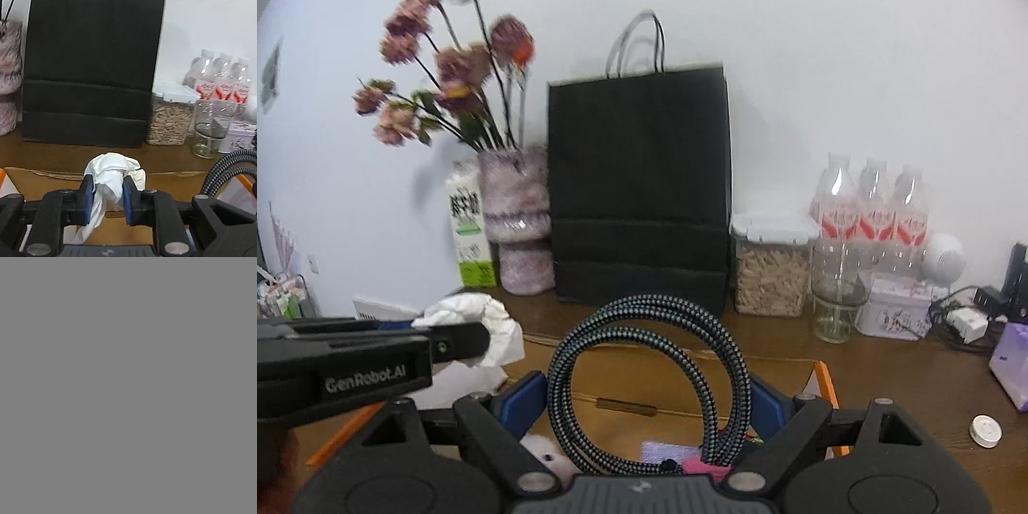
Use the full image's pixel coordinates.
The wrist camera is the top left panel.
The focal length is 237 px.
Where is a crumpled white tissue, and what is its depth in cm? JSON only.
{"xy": [112, 174], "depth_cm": 13.8}
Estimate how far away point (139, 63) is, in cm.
43.8
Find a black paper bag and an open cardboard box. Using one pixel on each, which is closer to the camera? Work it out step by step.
Black paper bag: at (92, 62), depth ≈ 43.3 cm
Open cardboard box: at (47, 174), depth ≈ 27.3 cm
Comparison: 27.3 < 43.3
Answer: open cardboard box
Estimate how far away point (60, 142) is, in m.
0.478
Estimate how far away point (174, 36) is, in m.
0.533
